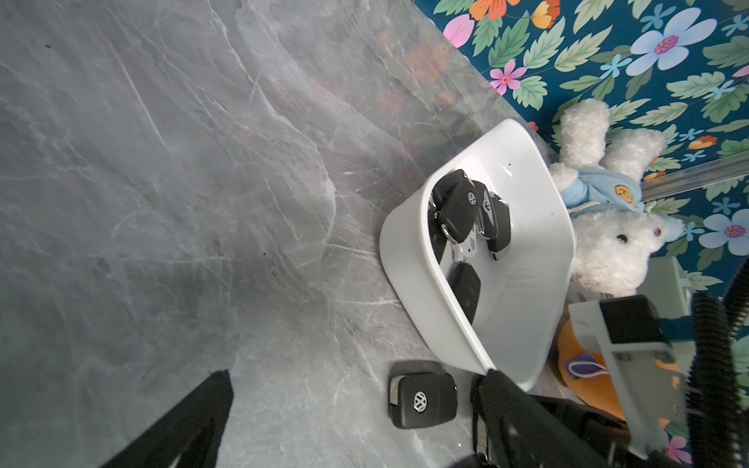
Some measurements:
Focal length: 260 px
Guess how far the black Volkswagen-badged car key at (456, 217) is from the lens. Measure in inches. approximately 9.4 inches
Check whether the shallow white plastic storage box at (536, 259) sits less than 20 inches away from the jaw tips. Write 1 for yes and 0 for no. 1
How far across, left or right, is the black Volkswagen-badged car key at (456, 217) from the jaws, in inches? 3.4 inches right
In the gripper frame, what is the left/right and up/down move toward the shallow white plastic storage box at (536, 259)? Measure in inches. 8.4 inches right / 3.1 inches down
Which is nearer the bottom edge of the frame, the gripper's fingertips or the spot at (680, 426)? the spot at (680, 426)
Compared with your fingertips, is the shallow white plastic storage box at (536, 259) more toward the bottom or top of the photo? top
